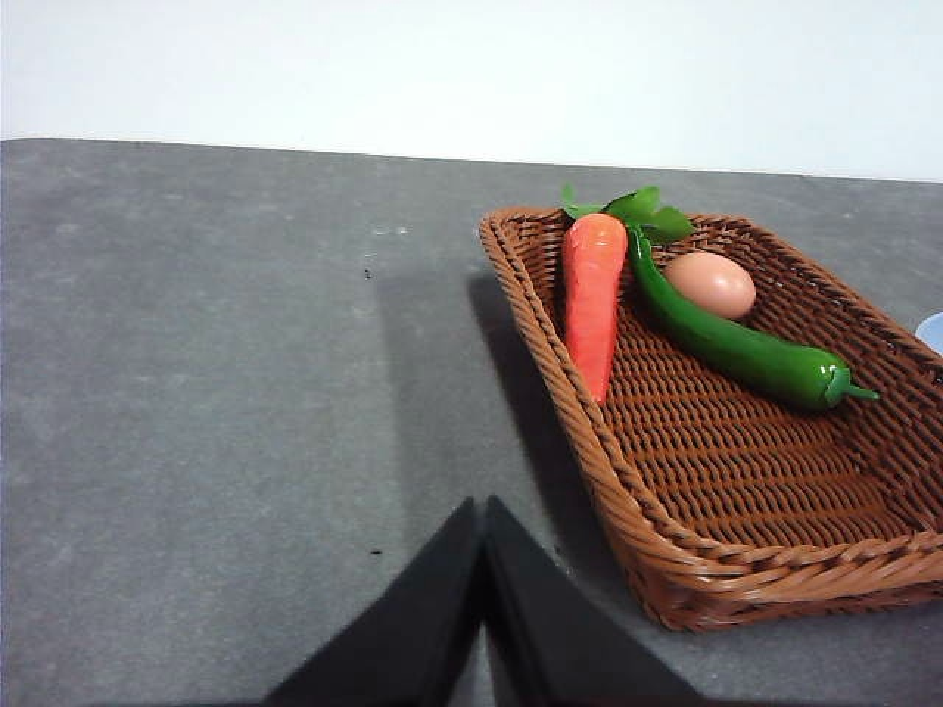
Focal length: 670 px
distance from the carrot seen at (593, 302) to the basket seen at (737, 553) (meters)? My estimate is 0.190 meters.
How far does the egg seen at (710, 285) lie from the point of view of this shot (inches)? The egg seen at (710, 285) sits about 16.2 inches away.
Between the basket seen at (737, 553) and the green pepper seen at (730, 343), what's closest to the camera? The basket is nearer the lens.
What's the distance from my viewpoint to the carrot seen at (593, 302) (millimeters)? It's about 365 millimeters away.
